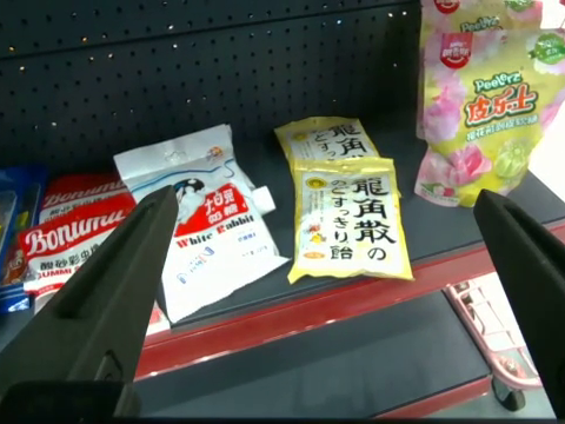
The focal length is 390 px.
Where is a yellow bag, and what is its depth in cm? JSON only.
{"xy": [351, 245], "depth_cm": 42.8}
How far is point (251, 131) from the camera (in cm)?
59.5
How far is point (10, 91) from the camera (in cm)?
45.1
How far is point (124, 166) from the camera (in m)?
0.461
